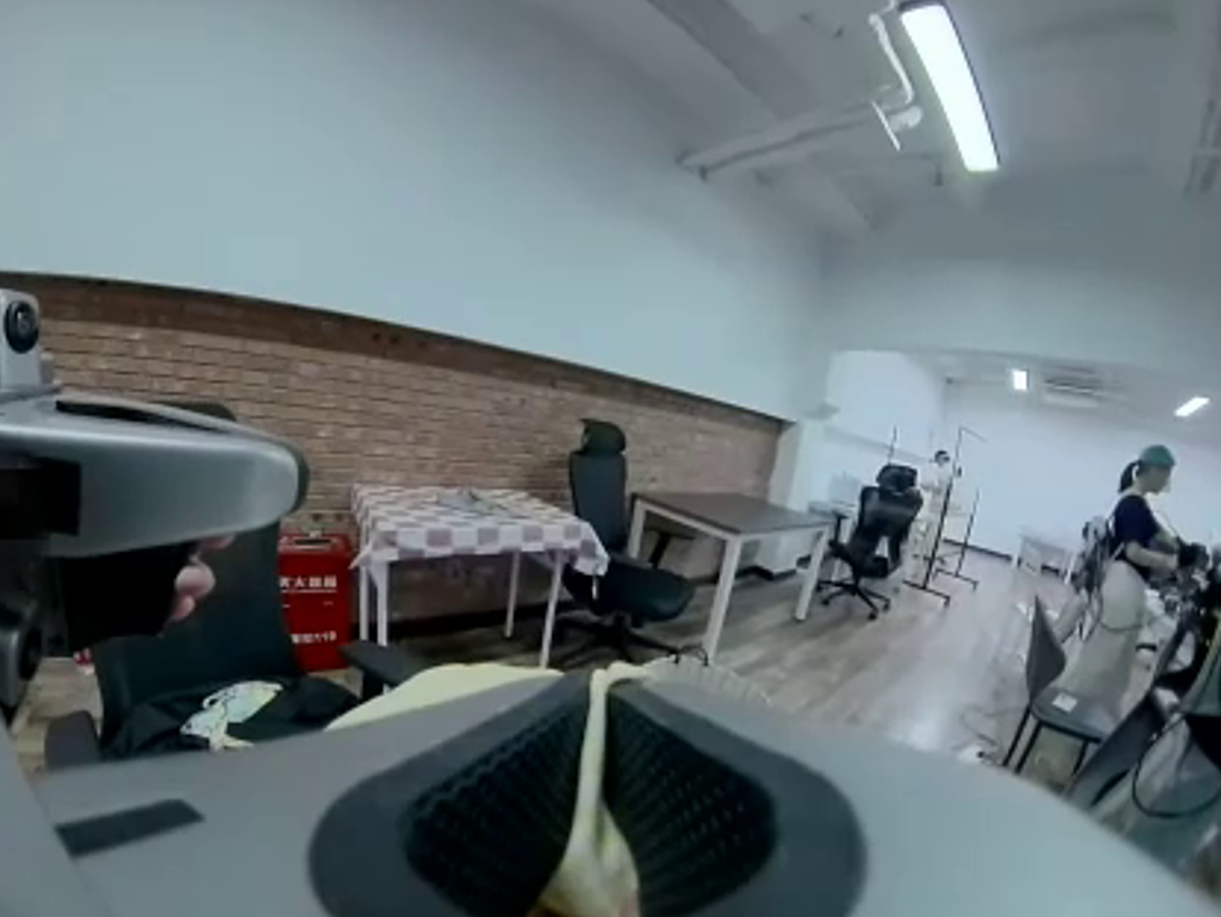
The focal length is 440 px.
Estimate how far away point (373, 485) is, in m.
1.750
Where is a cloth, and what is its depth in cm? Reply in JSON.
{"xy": [399, 517], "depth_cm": 140.2}
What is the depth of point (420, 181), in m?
1.487
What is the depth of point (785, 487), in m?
3.635
